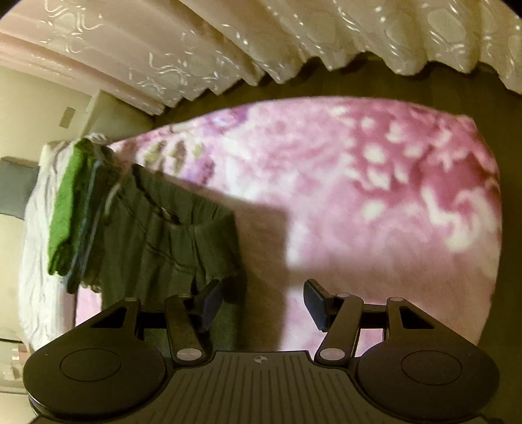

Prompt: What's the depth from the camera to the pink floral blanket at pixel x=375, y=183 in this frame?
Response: ~15.5 cm.

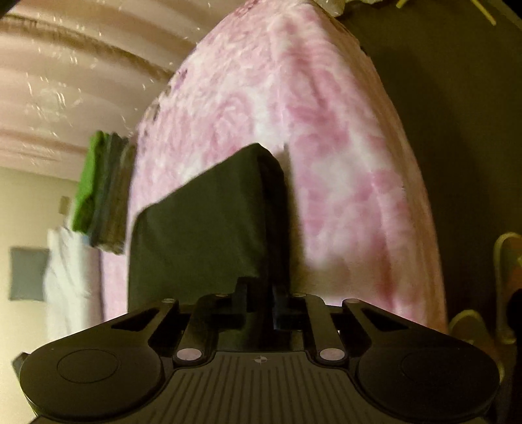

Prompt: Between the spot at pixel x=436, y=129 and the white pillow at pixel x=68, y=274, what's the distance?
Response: ~167.2 cm.

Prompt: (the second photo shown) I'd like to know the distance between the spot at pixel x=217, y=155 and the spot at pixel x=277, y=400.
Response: ~28.9 cm.

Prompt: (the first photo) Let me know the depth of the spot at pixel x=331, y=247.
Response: ~16.7 cm.

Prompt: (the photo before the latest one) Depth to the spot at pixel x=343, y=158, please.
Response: ~17.3 cm.

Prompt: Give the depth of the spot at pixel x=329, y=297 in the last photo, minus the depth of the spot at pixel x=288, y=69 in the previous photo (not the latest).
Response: -63.5 cm.

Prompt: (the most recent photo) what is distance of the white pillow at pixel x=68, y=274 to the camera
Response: ~95.0 cm.

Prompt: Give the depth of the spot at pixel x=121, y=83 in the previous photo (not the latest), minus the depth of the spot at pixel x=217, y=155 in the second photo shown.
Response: 86.0 cm.

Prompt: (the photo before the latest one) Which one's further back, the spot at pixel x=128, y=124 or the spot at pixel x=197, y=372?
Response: The spot at pixel x=128, y=124.

